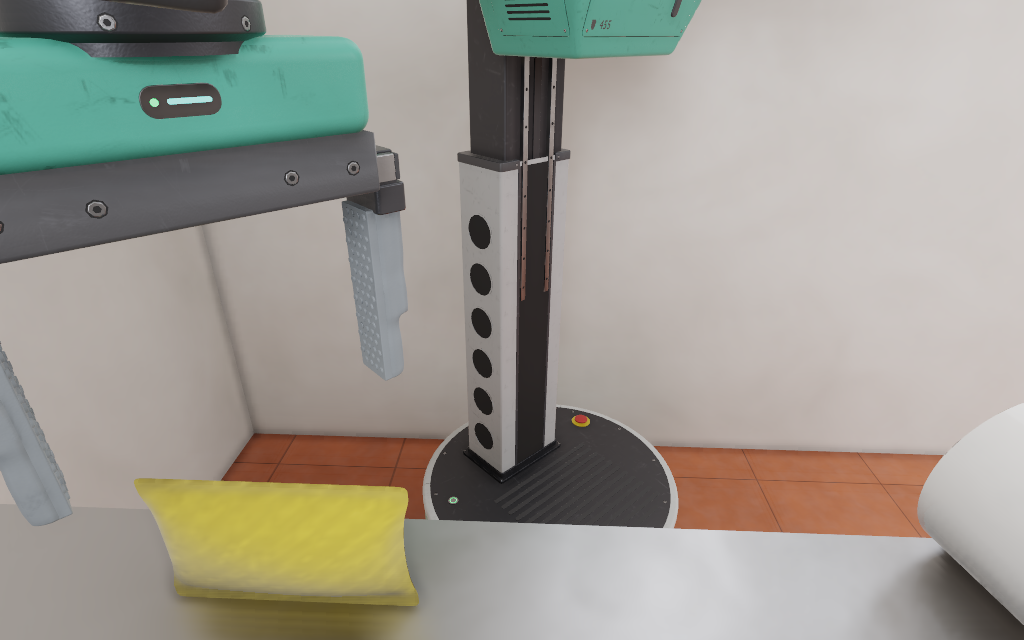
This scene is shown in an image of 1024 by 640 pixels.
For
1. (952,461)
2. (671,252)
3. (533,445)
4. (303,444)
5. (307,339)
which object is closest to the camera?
(952,461)

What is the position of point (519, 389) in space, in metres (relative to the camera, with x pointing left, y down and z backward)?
(-0.016, 0.149, -1.213)

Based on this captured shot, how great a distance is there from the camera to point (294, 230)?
1.528 m

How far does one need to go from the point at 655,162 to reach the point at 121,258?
1252 mm

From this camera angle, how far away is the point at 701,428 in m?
1.769

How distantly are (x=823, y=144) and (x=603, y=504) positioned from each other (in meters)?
1.007

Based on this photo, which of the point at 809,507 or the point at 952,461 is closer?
the point at 952,461

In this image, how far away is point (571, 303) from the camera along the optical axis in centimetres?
159.2

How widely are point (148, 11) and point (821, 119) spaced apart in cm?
152.2

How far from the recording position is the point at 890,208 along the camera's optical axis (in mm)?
1434

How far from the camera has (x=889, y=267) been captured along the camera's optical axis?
1504 millimetres

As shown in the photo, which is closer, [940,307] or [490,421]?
[490,421]

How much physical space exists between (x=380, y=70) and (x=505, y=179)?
0.581 metres

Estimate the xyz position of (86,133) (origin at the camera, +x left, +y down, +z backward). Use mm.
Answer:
(102, -45, -135)

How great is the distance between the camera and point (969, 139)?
1.351 m

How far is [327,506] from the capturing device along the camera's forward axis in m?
0.224

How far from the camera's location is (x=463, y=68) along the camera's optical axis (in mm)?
1327

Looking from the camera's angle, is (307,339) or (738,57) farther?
(307,339)

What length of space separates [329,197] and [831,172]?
152.0cm

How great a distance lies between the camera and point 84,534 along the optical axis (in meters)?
0.287

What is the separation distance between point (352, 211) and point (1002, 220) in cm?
180.0

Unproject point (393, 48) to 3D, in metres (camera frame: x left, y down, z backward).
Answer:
(0.276, -0.632, -1.314)

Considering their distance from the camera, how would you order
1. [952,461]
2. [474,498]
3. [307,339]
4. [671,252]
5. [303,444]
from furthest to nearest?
[303,444]
[307,339]
[671,252]
[474,498]
[952,461]
